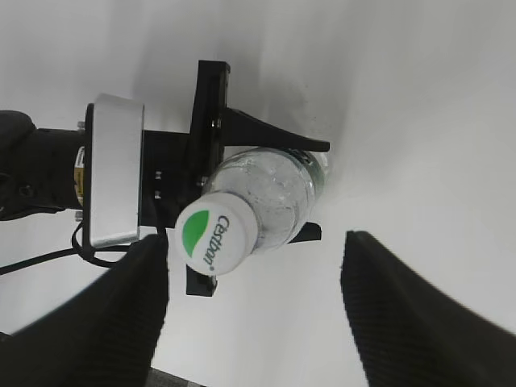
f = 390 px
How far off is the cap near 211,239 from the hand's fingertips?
1.1 in
